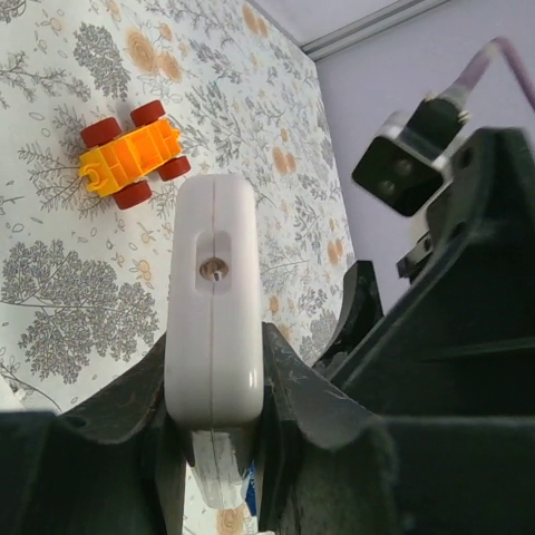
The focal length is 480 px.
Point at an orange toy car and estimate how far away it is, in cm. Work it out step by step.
Location: (125, 156)
Edge pixels: (110, 117), (150, 196)
Size in the image = sqrt((150 - 110)^2 + (196 - 117)^2) = 89 px
True size ≈ 6.1 cm
Distance from the camera = focal length * true size / size in the image = 480 * 6.1 / 89 = 32.9 cm
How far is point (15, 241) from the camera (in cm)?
28.3
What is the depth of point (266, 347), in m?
0.12
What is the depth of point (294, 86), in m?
0.76
